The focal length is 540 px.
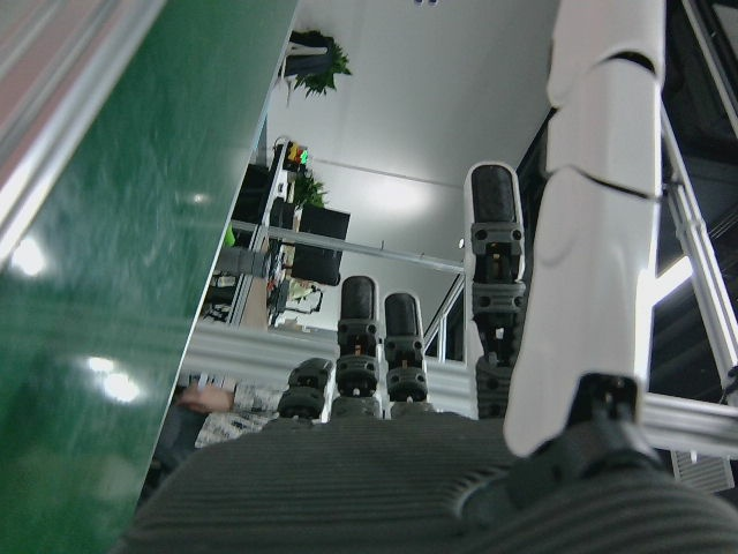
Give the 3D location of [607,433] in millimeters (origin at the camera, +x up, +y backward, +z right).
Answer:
(-24, -83, 37)

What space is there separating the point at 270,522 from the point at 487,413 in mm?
107

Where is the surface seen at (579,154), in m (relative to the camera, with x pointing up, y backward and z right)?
(0.025, -0.106, 0.041)

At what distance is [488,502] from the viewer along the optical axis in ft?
0.291

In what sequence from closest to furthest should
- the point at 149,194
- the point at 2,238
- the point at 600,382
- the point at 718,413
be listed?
the point at 600,382, the point at 2,238, the point at 149,194, the point at 718,413

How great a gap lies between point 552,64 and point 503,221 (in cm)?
8.8

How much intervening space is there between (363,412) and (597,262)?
0.427ft

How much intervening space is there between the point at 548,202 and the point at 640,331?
0.103 ft

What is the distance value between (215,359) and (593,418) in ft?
1.904

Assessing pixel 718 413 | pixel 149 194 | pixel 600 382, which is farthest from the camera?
pixel 718 413

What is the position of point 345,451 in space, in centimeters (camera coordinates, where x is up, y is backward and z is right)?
(-3.4, -10.7, -0.5)

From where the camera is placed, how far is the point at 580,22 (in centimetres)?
12.1

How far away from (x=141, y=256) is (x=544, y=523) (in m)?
0.276

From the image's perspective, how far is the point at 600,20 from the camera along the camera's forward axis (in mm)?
115

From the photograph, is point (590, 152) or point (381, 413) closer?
point (590, 152)

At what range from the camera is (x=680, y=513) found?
0.239 ft

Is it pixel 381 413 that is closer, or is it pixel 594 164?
pixel 594 164

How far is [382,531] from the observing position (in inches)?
3.41

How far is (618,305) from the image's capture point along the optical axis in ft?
0.304

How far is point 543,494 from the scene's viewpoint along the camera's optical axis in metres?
0.085

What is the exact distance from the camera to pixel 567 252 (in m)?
0.100

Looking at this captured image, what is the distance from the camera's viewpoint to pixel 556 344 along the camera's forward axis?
9.6 cm
